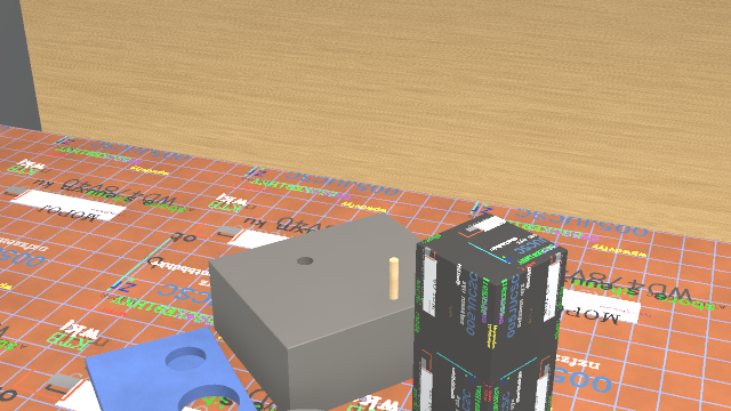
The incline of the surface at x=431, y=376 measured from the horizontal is 90°.
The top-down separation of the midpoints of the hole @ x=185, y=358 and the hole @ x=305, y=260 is 9.7 cm.
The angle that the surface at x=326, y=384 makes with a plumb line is 0°.
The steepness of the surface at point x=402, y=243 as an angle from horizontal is 0°.
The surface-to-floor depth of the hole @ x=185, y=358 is 0.7 cm.
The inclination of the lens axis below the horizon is 27°.
